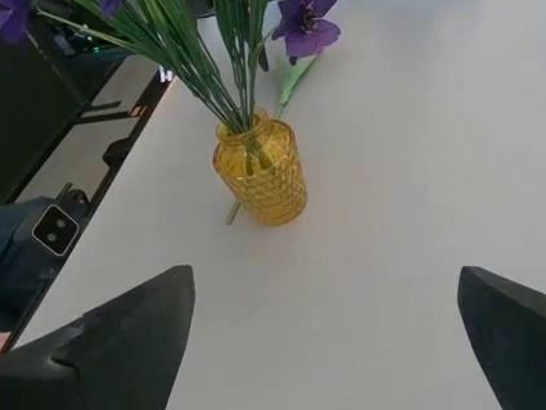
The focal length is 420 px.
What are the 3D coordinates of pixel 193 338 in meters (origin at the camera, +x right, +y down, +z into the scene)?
(-0.064, 0.108, 0.337)

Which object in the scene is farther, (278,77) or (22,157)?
(22,157)

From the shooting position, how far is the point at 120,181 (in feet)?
1.685

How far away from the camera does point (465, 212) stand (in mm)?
333

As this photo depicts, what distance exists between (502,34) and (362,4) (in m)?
0.213

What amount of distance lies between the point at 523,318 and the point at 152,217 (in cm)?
41.4

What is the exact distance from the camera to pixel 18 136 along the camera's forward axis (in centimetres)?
224.1

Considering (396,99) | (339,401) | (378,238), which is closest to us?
(339,401)

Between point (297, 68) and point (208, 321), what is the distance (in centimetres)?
34.3

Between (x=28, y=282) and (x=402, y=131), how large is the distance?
1.469 feet

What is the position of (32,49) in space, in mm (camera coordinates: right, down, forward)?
(-1318, -854, 2331)

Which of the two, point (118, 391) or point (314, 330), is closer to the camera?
point (118, 391)

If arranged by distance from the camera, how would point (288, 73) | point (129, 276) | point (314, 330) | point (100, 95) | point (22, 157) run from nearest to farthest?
1. point (314, 330)
2. point (129, 276)
3. point (288, 73)
4. point (22, 157)
5. point (100, 95)

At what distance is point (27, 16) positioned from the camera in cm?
21.6

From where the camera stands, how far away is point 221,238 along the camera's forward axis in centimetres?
40.0

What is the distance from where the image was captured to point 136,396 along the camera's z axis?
0.249ft

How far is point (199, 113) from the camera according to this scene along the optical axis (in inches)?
21.97

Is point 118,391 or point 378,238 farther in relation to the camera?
point 378,238

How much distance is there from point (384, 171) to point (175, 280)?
325 mm

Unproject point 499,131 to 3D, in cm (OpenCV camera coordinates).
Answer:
(21.1, -6.8, 37.6)

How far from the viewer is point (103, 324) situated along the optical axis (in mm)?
72

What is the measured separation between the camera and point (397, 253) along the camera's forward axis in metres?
0.328

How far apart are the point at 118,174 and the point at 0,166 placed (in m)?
2.021
